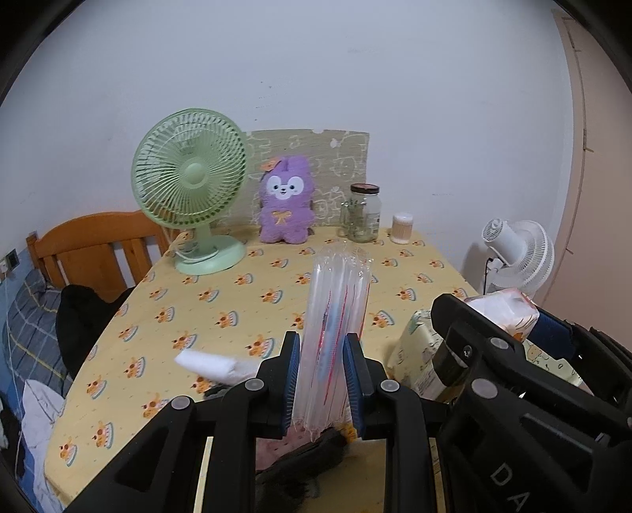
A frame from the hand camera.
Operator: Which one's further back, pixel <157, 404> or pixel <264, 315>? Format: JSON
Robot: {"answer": "pixel <264, 315>"}
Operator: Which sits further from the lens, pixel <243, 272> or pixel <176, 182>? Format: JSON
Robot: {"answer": "pixel <243, 272>"}
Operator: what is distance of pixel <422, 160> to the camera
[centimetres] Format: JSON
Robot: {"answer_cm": 62.5}
